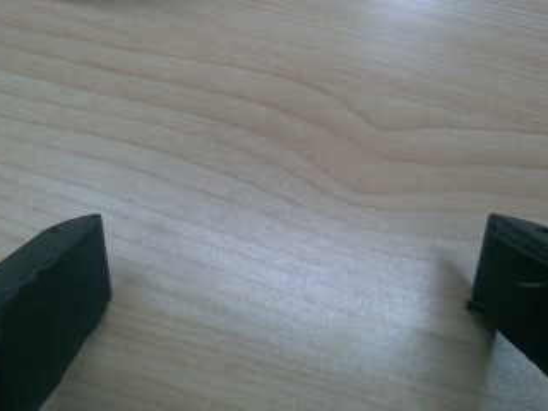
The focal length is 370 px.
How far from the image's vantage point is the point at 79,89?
124mm

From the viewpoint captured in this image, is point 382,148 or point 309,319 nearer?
point 309,319

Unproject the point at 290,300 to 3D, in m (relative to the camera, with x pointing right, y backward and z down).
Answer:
(0.004, -0.096, 0.024)

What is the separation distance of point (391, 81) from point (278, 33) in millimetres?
46

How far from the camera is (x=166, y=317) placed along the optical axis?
0.304ft

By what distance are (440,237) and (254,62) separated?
0.09 metres

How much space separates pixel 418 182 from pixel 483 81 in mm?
51

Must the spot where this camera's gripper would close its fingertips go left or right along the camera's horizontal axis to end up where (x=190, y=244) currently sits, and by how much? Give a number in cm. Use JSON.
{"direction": "left", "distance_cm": 2.7}

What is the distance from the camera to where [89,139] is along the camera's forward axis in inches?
4.55

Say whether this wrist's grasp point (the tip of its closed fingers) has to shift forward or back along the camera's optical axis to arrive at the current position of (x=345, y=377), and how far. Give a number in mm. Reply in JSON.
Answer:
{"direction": "back", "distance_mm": 25}

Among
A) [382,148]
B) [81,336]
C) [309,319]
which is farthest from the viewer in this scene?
[382,148]

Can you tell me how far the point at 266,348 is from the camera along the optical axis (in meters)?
0.09

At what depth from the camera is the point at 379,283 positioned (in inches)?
3.89

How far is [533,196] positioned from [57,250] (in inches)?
4.92

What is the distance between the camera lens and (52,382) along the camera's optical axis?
6.4 cm

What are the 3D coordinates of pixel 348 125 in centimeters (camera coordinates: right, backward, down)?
(2.4, -12.1, -2.6)

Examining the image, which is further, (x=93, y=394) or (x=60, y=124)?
(x=60, y=124)

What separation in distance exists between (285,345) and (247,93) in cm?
8.1

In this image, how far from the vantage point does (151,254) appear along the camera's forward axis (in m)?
0.10

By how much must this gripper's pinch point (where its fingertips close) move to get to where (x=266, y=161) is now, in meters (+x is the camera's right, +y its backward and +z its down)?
(-0.006, -0.001, -0.020)

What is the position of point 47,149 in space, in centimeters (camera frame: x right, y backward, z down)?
(-7.1, -11.3, -1.7)

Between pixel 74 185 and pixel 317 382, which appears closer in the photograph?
pixel 317 382

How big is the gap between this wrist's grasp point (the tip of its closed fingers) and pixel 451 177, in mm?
52

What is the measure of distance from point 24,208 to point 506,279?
0.403ft

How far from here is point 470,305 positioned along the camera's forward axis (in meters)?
0.10

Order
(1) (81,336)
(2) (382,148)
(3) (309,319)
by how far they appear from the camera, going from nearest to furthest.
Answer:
(1) (81,336) → (3) (309,319) → (2) (382,148)

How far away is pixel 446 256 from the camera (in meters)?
0.10
